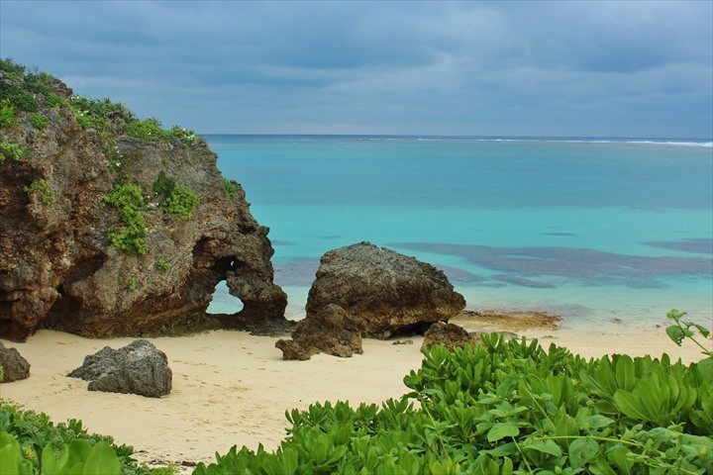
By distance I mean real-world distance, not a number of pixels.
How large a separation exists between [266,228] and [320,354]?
3278mm

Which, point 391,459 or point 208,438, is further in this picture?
point 208,438

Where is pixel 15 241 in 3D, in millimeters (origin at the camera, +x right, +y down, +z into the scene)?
(-4627, 60, 9781)

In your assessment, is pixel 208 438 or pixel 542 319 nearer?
pixel 208 438

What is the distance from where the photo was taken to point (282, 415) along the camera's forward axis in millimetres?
8094

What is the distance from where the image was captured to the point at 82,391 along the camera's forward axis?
7973 mm

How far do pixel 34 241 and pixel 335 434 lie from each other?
815 cm

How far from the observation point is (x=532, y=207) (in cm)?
4084

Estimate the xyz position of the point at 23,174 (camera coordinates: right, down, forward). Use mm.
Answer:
(-4455, -841, 9641)

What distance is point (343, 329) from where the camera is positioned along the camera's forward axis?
11578 mm

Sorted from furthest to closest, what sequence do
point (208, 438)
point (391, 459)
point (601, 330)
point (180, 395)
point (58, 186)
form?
point (601, 330) → point (58, 186) → point (180, 395) → point (208, 438) → point (391, 459)

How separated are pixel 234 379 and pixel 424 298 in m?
4.59

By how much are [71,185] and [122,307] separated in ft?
6.56

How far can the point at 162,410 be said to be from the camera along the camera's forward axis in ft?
25.3

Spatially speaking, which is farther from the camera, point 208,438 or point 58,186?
point 58,186

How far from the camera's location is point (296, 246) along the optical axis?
83.7 feet

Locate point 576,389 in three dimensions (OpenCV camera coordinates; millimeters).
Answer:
(1011, 697, 3309)

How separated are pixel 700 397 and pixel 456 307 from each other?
34.1 feet

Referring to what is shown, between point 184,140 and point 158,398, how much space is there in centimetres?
591

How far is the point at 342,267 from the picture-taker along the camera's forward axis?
13.2 meters

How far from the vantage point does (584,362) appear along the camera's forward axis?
3.96m

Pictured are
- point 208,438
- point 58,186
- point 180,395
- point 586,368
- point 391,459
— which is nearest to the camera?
point 391,459

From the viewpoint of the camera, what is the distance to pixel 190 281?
12.5 m
